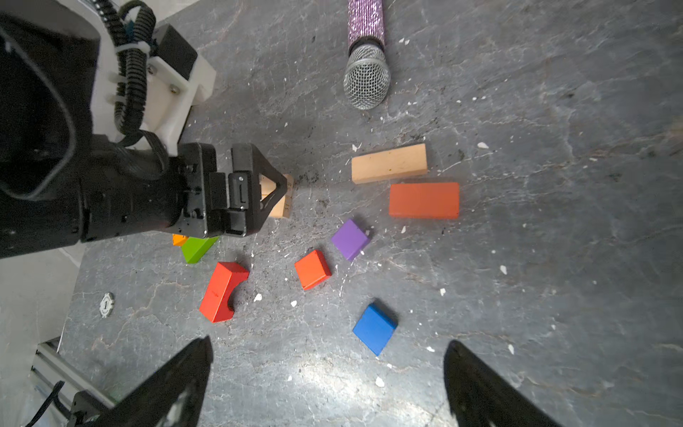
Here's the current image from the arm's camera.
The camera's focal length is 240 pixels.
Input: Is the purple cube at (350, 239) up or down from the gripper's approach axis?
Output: down
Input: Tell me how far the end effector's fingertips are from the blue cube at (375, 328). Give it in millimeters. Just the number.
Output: 138
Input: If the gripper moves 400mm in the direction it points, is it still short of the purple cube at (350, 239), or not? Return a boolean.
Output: false
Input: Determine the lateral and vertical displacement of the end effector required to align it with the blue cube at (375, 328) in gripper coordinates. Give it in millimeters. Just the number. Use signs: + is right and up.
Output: (+46, -97)
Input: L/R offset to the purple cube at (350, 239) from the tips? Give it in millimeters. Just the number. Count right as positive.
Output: +26
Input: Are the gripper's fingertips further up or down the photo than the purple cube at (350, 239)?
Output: down
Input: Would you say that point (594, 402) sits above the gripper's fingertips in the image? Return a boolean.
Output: false
